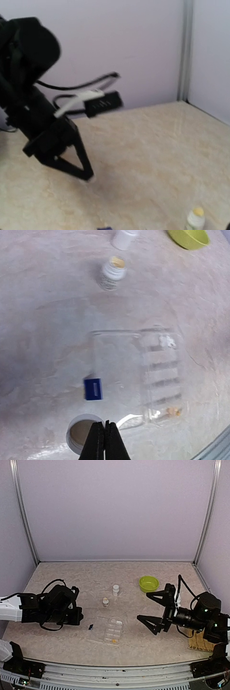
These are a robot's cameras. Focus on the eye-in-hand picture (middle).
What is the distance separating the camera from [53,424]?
17.3cm

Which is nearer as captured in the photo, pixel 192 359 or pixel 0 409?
pixel 0 409

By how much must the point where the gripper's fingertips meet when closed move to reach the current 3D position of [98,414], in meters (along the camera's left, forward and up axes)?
(0.013, 0.100, -0.034)

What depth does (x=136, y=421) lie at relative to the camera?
0.209 meters

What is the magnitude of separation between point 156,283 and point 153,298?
30 mm

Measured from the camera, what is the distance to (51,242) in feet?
0.709

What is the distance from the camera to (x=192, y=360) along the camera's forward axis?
265 millimetres

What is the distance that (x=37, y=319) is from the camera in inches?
7.47

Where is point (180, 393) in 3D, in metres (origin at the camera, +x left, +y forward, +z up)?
(-0.102, 0.243, -0.074)

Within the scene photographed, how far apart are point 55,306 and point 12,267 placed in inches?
3.57

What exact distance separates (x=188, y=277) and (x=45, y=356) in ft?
0.989

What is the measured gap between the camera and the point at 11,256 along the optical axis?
19.0cm

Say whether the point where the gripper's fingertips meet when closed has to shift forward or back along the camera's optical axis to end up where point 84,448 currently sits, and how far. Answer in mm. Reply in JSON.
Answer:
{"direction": "back", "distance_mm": 28}

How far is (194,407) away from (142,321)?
167mm

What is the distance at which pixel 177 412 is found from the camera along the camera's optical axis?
0.772 ft

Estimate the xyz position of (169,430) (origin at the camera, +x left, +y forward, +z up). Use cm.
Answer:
(-8.4, 22.4, -12.8)

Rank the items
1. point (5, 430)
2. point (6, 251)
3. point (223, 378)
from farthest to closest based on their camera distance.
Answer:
point (223, 378)
point (6, 251)
point (5, 430)

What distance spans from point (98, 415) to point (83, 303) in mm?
143

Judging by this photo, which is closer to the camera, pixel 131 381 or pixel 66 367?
pixel 66 367

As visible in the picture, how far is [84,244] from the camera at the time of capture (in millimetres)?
236

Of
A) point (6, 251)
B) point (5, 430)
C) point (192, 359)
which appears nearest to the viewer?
point (5, 430)

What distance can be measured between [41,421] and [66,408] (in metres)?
0.034

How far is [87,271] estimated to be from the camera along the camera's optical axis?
22.8 cm

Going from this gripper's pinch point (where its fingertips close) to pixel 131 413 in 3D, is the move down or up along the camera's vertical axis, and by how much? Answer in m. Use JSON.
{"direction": "down", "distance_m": 0.038}

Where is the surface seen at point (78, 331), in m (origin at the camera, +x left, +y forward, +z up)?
(0.045, 0.206, 0.016)

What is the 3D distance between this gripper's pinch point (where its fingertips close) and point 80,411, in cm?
10.3

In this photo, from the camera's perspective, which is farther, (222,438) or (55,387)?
(222,438)
